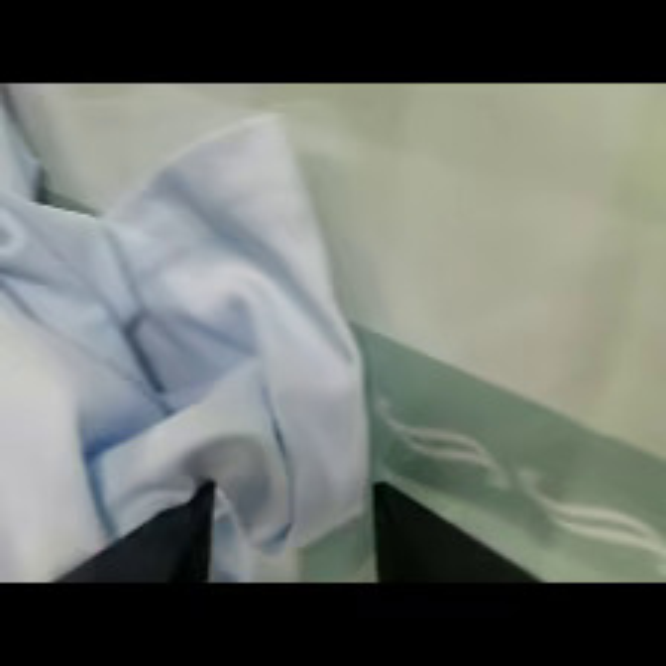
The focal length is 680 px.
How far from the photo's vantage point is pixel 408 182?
14.3cm

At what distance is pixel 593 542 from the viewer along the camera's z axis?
142 millimetres

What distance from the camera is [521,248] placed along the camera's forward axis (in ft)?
0.432

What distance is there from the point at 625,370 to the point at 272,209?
81 millimetres

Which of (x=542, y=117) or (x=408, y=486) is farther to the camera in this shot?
(x=408, y=486)

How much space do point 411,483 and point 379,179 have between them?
75mm

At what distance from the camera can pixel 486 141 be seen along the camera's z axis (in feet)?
0.430

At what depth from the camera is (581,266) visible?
0.412ft

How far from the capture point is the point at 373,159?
147 millimetres

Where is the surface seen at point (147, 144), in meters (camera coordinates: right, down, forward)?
(-0.038, -0.060, 0.182)

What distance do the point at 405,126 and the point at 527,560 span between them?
100 mm

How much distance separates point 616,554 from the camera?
0.459 feet

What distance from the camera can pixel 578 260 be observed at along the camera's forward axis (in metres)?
0.126

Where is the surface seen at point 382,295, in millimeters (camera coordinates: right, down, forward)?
(21, -17, 157)

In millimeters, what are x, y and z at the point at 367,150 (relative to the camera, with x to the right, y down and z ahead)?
(17, -47, 147)

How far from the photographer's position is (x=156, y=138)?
0.587ft

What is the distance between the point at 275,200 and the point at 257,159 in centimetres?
1.0

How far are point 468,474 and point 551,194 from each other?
0.066 meters
